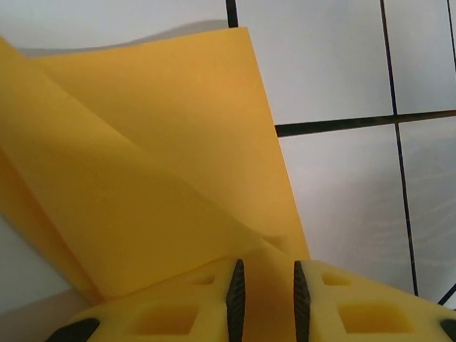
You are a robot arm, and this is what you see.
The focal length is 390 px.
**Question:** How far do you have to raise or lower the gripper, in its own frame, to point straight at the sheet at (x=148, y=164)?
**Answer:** up 2.7 cm

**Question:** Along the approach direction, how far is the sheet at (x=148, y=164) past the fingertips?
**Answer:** 0.7 cm

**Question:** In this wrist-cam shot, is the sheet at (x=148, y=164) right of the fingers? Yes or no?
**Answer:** no

